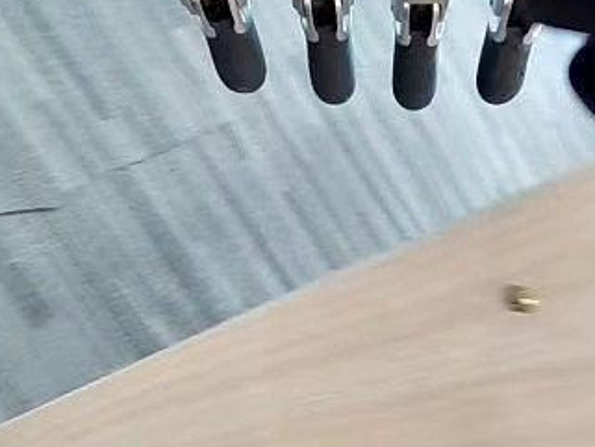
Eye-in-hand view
deeper of the spot at (95,349) and the spot at (551,414): spot at (95,349)
deeper of the spot at (495,412) and the spot at (60,201): spot at (60,201)
distance from camera to the spot at (101,56) (cm): 87
Euclidean distance the spot at (95,349) to the spot at (101,56) (cm): 42
